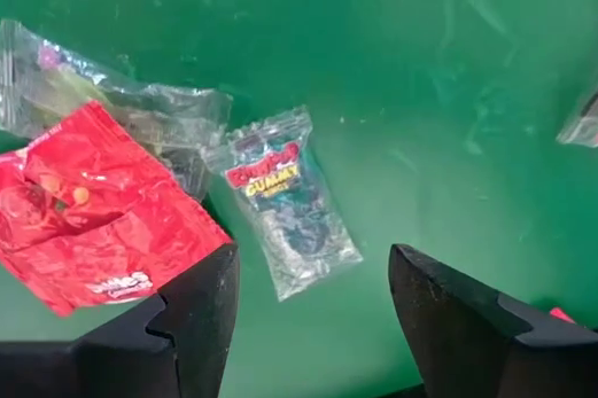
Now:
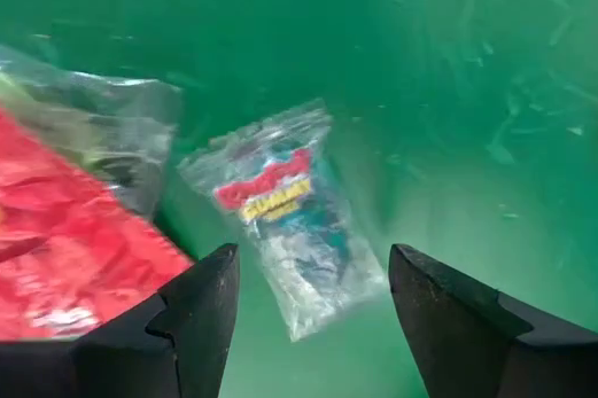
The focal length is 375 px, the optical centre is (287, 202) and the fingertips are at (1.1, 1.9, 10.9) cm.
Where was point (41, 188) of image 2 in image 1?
[122, 173]
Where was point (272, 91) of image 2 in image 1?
[299, 99]
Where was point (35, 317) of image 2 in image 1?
[97, 283]
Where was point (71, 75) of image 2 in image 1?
[148, 86]
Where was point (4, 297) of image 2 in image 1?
[74, 266]
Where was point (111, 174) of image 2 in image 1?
[174, 163]
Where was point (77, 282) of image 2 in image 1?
[137, 252]
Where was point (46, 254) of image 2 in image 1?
[117, 227]
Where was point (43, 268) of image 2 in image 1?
[112, 240]
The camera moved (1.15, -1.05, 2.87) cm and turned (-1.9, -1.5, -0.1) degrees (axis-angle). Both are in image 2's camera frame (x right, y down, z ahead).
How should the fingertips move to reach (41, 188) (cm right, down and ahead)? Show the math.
Same point in image 1: (122, 173)
Lens distortion: small
With the camera's turn undone = (122, 173) rotated by (1.9, 1.5, 0.1) degrees = (133, 161)
Shift in x = 133 − 41 = 92 px
Pixels from centre = 133 − 287 = -154 px
Depth = (focal length × move right − pixels from centre × move ahead) ÷ shift = (375 × 1.15 − (-154) × 2.87) ÷ 92 = (431.25 − (-441.98)) ÷ 92 = 873.23 ÷ 92 = 9.5 cm
Right of the camera = (x − centre x) × depth ÷ focal length = (41 − 287) × 9.5 ÷ 375 = -6.2 cm
Down from the camera = (y − centre y) × depth ÷ focal length = (188 − 202) × 9.5 ÷ 375 = -0.4 cm
From the fingertips = (right, down, depth) − fingertips = (-6.2, -0.4, 9.5) − (1.1, 1.9, 10.9) = (-7.3, -2.3, -1.4) cm
Between the fingers? no
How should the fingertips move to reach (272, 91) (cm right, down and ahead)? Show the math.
Same point in image 1: (299, 99)
Lens distortion: small
With the camera's turn undone = (299, 99) rotated by (1.9, 1.5, 0.1) degrees = (309, 85)
Shift in x = 309 − 272 = 37 px
Pixels from centre = 309 − 287 = 22 px
Depth = (focal length × move right − pixels from centre × move ahead) ÷ shift = (375 × 1.15 − 22 × 2.87) ÷ 37 = (431.25 − 63.14) ÷ 37 = 368.11 ÷ 37 = 9.9 cm
Right of the camera = (x − centre x) × depth ÷ focal length = (272 − 287) × 9.9 ÷ 375 = -0.4 cm
Down from the camera = (y − centre y) × depth ÷ focal length = (91 − 202) × 9.9 ÷ 375 = -2.9 cm
From the fingertips = (right, down, depth) − fingertips = (-0.4, -2.9, 9.9) − (1.1, 1.9, 10.9) = (-1.5, -4.8, -1.0) cm
Between the fingers? no
